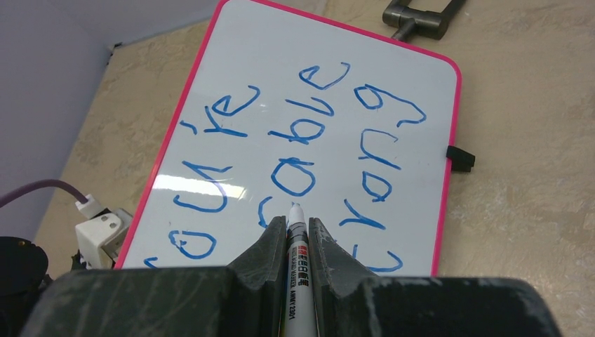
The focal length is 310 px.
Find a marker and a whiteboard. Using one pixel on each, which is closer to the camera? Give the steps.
Marker: pixel (294, 312), depth: about 8.5 cm
Whiteboard: pixel (315, 119), depth: about 30.5 cm
Comparison: 8.5 < 30.5
Answer: marker
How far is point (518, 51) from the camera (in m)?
0.354
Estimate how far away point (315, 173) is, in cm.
29.3
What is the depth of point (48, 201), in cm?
71.3
